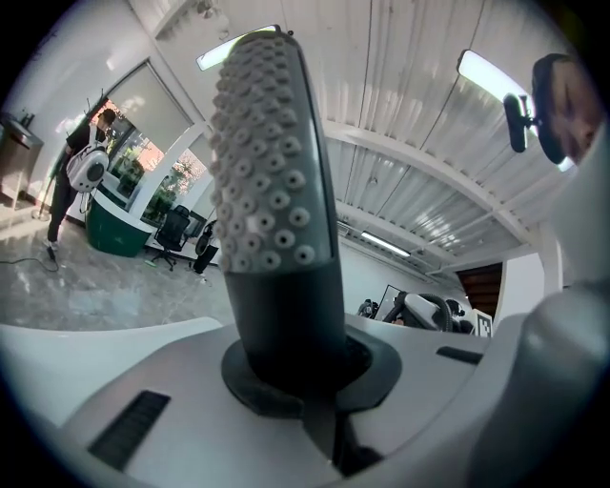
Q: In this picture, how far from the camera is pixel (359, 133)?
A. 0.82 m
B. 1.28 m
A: B. 1.28 m
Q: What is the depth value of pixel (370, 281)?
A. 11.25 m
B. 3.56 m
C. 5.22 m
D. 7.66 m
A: B. 3.56 m
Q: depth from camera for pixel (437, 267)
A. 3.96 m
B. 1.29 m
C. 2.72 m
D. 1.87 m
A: C. 2.72 m
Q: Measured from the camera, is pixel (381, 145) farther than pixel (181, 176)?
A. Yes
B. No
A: B. No
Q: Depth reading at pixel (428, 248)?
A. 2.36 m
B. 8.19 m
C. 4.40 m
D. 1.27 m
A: A. 2.36 m
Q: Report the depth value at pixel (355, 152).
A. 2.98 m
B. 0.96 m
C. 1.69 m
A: C. 1.69 m
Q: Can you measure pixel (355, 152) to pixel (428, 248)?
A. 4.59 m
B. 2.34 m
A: B. 2.34 m
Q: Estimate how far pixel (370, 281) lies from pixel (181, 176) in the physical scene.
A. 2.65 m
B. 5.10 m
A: B. 5.10 m
